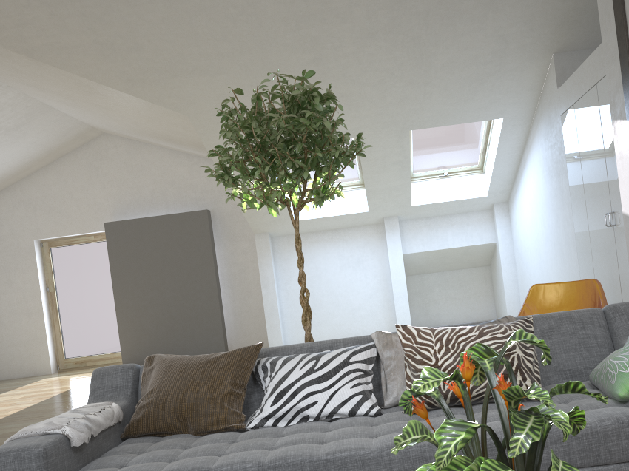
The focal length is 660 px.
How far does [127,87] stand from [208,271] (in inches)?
168

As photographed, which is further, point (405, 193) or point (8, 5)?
point (405, 193)

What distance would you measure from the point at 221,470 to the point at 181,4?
4.40 m

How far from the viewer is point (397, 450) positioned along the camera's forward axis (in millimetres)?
1260

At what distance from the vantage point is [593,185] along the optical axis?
5501mm

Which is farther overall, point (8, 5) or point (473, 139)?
point (473, 139)

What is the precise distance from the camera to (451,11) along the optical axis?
5.76 m

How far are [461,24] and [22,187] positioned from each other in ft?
25.8

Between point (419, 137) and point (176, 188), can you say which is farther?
point (176, 188)

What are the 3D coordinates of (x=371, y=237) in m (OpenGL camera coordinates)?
(0.83, -0.03, -9.46)

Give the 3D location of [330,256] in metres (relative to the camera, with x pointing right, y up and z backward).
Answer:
(0.23, -0.30, -9.51)

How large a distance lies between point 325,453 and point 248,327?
27.8 feet

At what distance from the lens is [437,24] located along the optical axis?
232 inches

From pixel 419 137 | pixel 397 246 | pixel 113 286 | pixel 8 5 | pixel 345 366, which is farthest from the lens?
pixel 113 286

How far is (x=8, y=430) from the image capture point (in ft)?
19.1

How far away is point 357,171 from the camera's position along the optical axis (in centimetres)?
885

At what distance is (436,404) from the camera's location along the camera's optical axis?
2403mm

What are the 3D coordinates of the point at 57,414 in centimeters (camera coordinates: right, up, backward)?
(-243, -171, -638)

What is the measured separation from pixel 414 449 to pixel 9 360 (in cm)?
1029

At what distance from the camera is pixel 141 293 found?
10333 mm

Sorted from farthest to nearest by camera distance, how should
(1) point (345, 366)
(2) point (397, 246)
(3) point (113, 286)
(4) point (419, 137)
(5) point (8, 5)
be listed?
(3) point (113, 286), (2) point (397, 246), (4) point (419, 137), (5) point (8, 5), (1) point (345, 366)

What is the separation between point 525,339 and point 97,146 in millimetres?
10450

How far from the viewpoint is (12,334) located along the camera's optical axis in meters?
10.9
